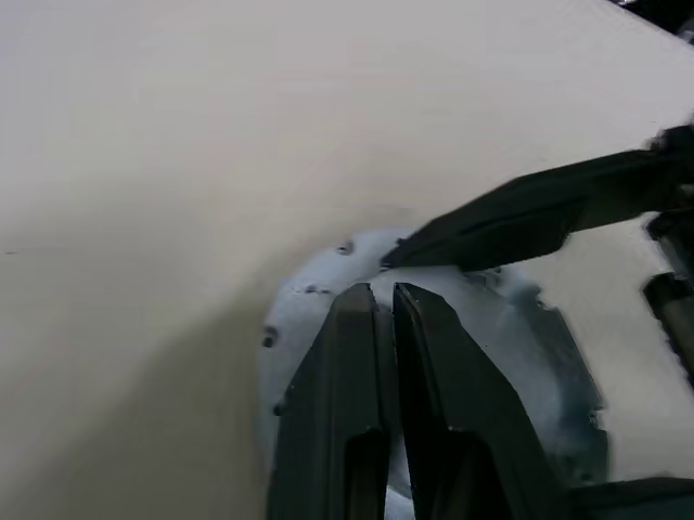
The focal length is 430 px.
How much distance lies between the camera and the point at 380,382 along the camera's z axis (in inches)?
2.55

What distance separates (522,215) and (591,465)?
0.067m

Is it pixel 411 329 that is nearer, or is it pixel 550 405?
pixel 411 329

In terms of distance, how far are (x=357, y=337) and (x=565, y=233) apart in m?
0.084

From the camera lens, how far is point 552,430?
4.35 inches

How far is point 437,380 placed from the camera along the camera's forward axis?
0.064m

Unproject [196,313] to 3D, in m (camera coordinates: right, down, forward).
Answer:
(-0.047, 0.017, 0.137)

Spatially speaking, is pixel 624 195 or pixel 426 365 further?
pixel 624 195

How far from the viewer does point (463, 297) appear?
12.2cm

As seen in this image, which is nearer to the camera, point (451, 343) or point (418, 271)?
point (451, 343)

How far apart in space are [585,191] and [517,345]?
1.78 inches

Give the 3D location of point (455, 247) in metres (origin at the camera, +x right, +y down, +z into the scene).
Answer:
(0.031, -0.003, 0.121)

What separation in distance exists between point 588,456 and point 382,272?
7.1 cm

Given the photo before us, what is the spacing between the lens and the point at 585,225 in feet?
0.405

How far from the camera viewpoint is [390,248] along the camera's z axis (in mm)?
129

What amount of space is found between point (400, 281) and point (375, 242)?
0.016m

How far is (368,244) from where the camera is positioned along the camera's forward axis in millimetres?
131

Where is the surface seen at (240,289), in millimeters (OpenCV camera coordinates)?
(-36, 10, 147)

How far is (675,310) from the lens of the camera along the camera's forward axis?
0.121 m

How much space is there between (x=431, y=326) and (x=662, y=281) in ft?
0.314

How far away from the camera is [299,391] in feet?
0.212
